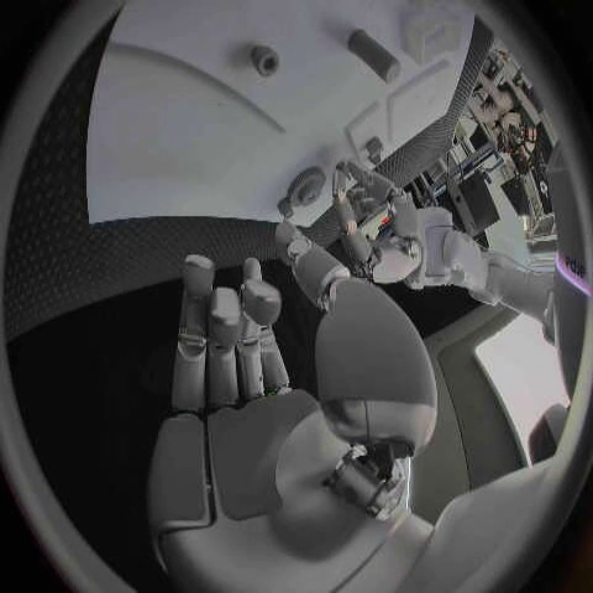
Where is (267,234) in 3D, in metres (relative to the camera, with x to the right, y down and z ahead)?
(-0.047, -0.093, 0.301)

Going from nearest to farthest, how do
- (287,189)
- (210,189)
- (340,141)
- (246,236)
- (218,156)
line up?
(218,156), (210,189), (340,141), (287,189), (246,236)

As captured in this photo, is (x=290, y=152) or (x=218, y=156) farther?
(x=290, y=152)

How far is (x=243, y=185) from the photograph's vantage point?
0.16 metres

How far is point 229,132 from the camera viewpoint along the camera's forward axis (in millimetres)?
101

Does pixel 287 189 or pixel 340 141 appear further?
pixel 287 189

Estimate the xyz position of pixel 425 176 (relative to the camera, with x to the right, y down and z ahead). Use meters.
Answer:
(1.481, -1.067, 1.305)

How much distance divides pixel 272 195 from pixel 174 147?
0.14 metres

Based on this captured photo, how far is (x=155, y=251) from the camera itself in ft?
0.51

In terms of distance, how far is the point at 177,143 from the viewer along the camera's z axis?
0.08 m

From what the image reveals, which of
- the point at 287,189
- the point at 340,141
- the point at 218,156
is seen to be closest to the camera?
the point at 218,156

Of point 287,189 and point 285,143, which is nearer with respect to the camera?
point 285,143

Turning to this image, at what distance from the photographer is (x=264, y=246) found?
1.112ft

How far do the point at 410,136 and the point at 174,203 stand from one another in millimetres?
390

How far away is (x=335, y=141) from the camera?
16.8 cm

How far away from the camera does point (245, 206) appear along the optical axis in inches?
7.58

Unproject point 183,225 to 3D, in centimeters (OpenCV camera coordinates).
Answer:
(-12.4, -6.4, 15.7)

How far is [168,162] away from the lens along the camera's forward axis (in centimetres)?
8.9

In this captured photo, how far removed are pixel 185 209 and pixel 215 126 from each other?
0.253 ft

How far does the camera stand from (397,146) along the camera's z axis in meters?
0.23

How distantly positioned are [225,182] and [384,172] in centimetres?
36.8

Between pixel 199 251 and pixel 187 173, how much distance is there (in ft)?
0.39

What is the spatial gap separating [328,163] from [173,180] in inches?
7.56
